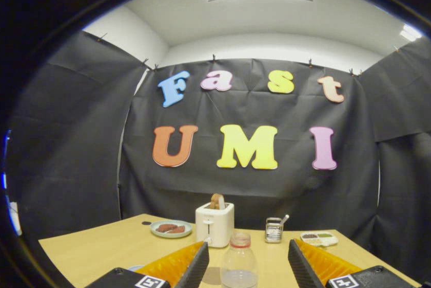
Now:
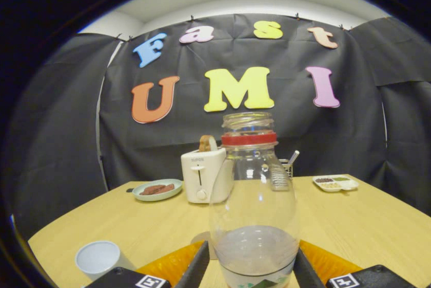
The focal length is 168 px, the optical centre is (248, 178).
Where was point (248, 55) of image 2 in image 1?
[260, 111]
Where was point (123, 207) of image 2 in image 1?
[140, 238]
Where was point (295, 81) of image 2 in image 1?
[299, 142]
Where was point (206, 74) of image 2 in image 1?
[221, 128]
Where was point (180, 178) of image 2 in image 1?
[191, 223]
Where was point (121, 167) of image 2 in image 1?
[137, 199]
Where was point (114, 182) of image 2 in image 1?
[128, 210]
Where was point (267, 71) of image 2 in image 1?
[274, 131]
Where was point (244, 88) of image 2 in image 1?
[253, 147]
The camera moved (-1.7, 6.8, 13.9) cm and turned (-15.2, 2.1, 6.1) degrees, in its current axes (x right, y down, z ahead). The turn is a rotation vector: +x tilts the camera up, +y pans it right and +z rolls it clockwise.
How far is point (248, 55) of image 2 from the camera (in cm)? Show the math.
In image 1: (260, 111)
Lens distortion: too large to triangulate
Estimated depth ≈ 66.9 cm
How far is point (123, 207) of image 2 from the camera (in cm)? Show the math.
In image 1: (140, 238)
Lens distortion: too large to triangulate
Estimated depth ≈ 38.7 cm
